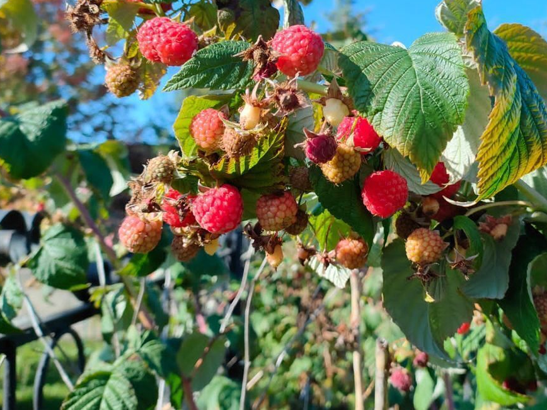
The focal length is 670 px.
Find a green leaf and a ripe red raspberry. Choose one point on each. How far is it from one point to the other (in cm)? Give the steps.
Green leaf: at (512, 102), depth ≈ 21.7 cm
Ripe red raspberry: at (166, 41), depth ≈ 24.3 cm
Offset in the image plane ≈ 12.1 cm
Depth offset = 24.3 - 21.7 = 2.6 cm
Total distance = √(offset in the image plane² + depth offset²) = √(12.1² + 2.6²) = 12.4 cm
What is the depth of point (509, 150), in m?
0.216
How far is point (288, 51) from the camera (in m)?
0.228
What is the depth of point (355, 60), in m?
0.232
